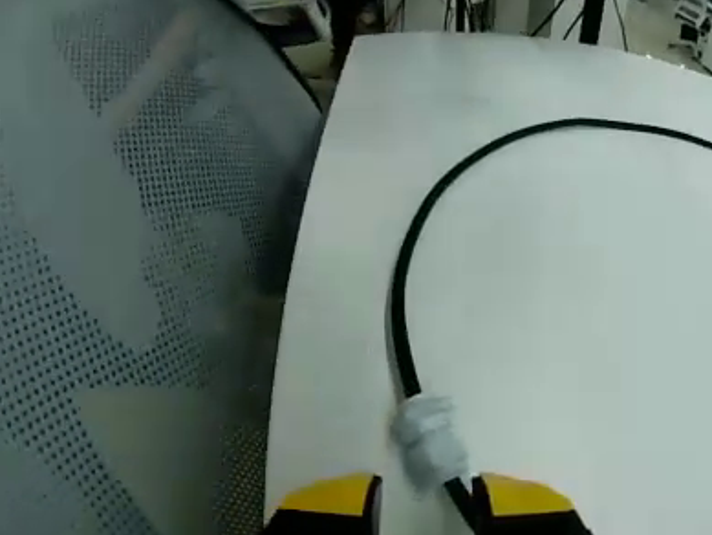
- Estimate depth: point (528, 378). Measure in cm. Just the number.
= 14.4
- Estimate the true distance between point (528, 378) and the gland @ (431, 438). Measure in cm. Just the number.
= 5.0
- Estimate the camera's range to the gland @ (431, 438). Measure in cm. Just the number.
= 12.7
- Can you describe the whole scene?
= A black cable curves across a white table, with a pale grey fitting around it near the yellow-and-black gripper fingers at the bottom edge. To the left of the table is a grey, mesh-like surface with small holes. Some dark cables and other equipment are visible in the background at the top.
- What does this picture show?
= A gripper with yellow-and-black fingers is at a white tabletop where a curved black cable runs through a pale grey fitting.
